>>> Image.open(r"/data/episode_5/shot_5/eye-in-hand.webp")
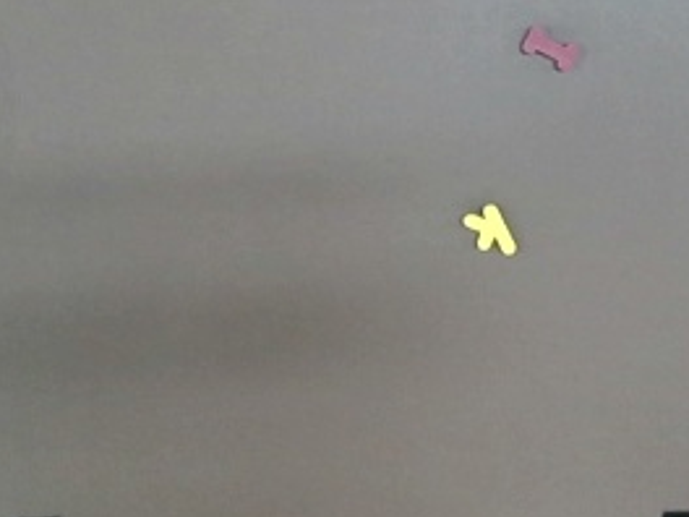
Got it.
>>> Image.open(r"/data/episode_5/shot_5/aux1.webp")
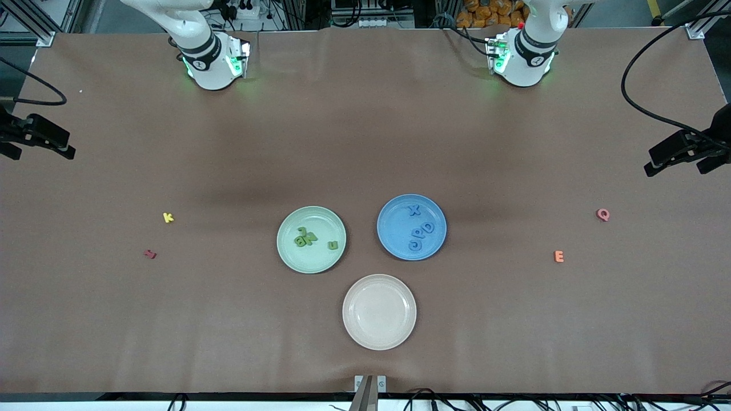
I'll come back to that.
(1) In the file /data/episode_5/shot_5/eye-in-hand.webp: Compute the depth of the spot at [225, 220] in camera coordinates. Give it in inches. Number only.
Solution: 23.5
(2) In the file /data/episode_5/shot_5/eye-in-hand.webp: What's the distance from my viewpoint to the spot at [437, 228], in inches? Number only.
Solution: 23.2
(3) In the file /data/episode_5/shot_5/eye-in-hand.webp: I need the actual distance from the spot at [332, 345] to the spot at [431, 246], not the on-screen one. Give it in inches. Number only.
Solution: 3.3
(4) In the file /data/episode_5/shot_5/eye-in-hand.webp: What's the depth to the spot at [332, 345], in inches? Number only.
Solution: 24.1
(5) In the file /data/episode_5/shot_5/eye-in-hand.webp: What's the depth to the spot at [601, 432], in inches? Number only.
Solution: 24.1
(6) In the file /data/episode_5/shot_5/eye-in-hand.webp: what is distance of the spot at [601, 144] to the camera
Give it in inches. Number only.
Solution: 22.4
